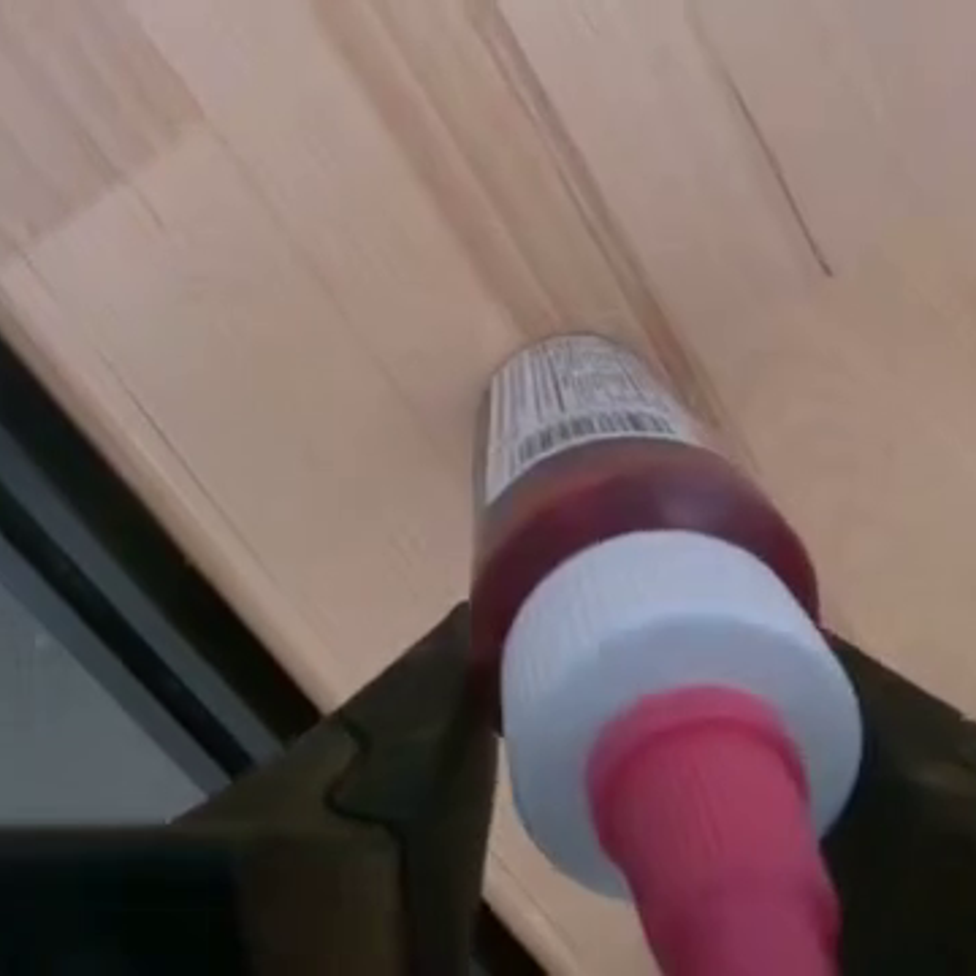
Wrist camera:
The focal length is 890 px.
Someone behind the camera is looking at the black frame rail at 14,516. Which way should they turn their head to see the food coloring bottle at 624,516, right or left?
Right.
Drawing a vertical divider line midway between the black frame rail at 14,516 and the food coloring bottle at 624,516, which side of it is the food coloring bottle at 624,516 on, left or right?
Right.
